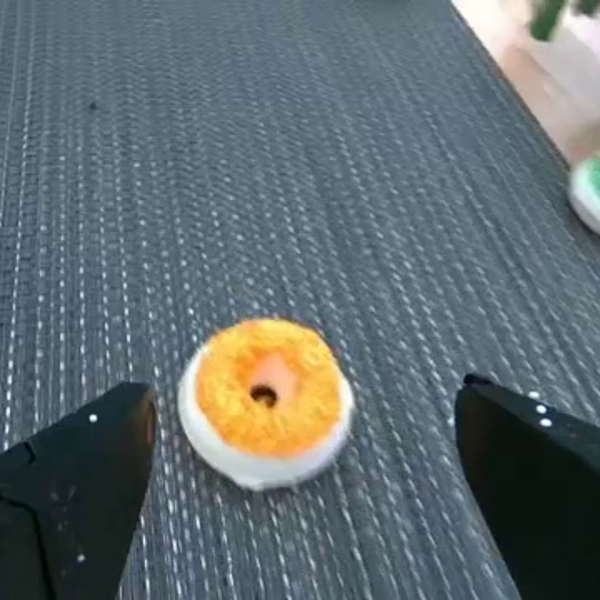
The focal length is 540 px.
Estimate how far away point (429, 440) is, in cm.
17.0
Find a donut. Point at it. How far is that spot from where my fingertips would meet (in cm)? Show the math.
Where the fingertips would meet: at (304, 395), depth: about 10.9 cm
Donut: at (267, 397), depth: about 15.4 cm
Forward = object depth - fingertip depth = 15.4 - 10.9 = 4.5 cm
Right of the fingertips: about -0.6 cm
Down from the fingertips: about 0.8 cm
Straight-line distance = sqrt(forward^2 + right^2 + down^2) = sqrt(4.5^2 + (-0.6)^2 + 0.8^2) = 4.6 cm
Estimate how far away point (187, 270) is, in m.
0.20
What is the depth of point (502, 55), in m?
0.31
